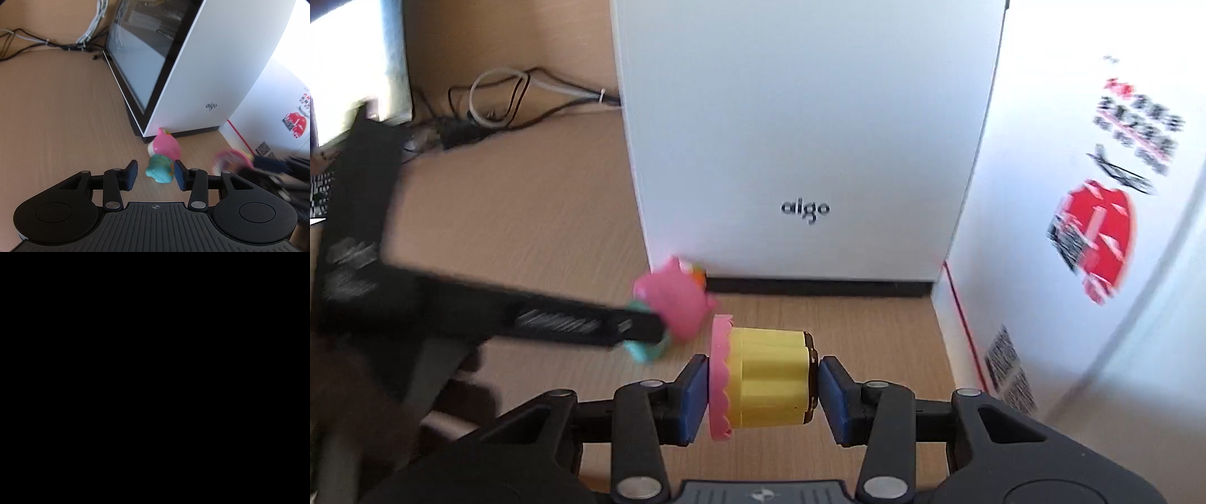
Q: Is the wooden desk near <58, 116> at less than 11 centimeters from the camera? Return a boolean.
A: False
Q: Depth-wise, the point at <105, 110> or the point at <198, 246>: which comes first?
A: The point at <198, 246>
Q: If you measured from the camera, would the point at <87, 123> or the point at <67, 163> be closer?
A: The point at <67, 163>
